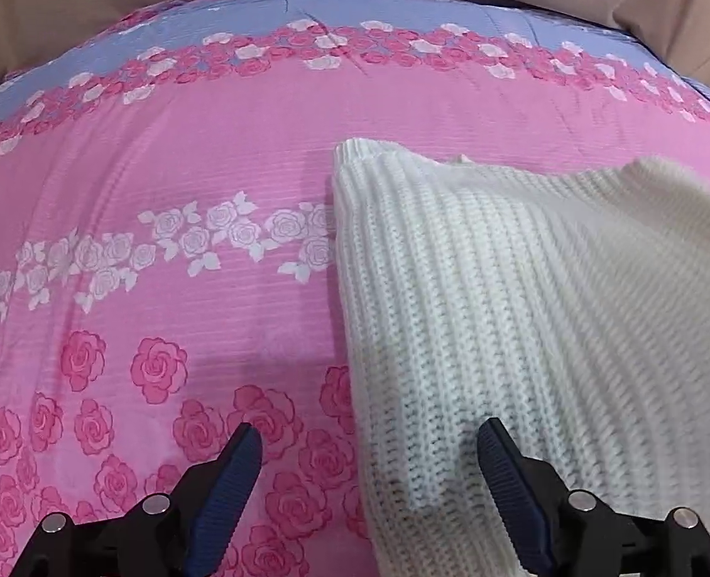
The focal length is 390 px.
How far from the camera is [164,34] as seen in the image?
40.5 centimetres

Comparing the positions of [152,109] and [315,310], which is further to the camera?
[152,109]

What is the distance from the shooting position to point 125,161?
275mm

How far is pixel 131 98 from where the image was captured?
324 mm

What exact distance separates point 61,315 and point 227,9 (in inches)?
19.24

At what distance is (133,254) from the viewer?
231 millimetres

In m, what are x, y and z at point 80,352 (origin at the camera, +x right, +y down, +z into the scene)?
(-0.173, 0.036, 0.197)

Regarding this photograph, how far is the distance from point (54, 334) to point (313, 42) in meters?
0.385

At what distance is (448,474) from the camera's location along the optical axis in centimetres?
12.1

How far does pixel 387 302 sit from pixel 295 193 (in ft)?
0.442

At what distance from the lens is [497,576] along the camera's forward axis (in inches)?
3.91

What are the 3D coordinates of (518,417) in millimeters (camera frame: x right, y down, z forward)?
(59, 46, 126)

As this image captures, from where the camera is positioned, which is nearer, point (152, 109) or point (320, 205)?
point (320, 205)

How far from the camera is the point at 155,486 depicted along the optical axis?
0.165 meters

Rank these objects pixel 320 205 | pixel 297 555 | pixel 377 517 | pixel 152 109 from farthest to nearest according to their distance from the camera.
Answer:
pixel 152 109 → pixel 320 205 → pixel 297 555 → pixel 377 517

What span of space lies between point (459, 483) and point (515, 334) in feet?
0.205

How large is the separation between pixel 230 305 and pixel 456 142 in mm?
217

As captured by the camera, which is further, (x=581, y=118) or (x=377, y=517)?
(x=581, y=118)

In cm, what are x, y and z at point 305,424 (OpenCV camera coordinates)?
(-2.6, 6.9, 18.8)

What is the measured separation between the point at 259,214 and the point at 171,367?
0.374ft

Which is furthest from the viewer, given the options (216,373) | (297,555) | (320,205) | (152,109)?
(152,109)

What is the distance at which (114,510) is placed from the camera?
15.5cm

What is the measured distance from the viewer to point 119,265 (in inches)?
8.94
